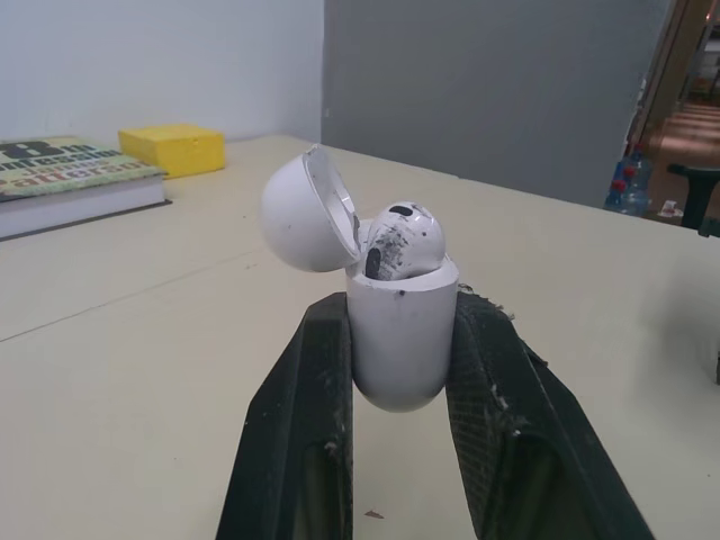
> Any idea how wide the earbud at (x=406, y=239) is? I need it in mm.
13 millimeters.
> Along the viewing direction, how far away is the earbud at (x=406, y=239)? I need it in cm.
7.3 centimeters.
